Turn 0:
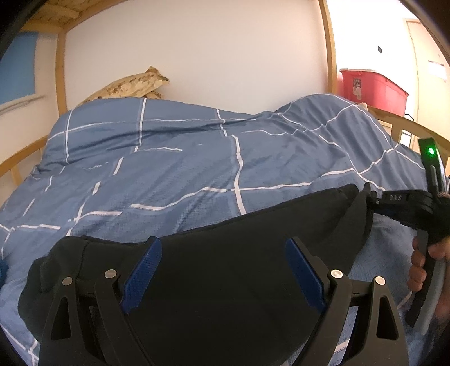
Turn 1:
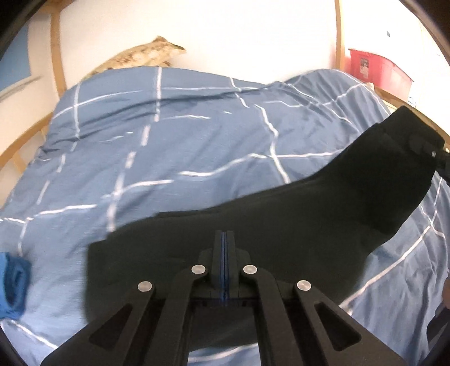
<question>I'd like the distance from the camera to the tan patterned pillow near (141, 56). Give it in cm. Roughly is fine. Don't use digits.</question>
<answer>Forty-six centimetres</answer>
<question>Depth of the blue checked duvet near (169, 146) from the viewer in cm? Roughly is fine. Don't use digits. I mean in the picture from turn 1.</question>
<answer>Thirty-four centimetres</answer>
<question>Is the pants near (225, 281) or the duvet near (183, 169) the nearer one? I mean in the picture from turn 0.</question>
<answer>The pants</answer>
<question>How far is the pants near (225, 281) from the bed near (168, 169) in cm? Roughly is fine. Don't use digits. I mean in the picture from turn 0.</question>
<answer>Twenty-four centimetres</answer>
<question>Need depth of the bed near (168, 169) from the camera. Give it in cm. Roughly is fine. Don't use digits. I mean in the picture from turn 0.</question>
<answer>Thirty-three centimetres</answer>
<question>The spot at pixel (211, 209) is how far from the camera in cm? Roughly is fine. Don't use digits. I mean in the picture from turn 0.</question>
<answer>Twenty-seven centimetres</answer>
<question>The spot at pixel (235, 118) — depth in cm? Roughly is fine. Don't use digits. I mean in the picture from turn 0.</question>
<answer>Seventy-four centimetres</answer>
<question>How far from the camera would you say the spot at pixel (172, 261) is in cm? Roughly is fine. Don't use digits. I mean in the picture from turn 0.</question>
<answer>Seventeen centimetres</answer>
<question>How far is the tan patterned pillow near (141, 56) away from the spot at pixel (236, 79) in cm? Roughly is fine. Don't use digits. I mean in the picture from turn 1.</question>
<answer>Forty-five centimetres</answer>
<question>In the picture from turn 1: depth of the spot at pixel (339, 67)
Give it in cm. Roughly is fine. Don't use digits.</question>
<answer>Seventy-two centimetres</answer>
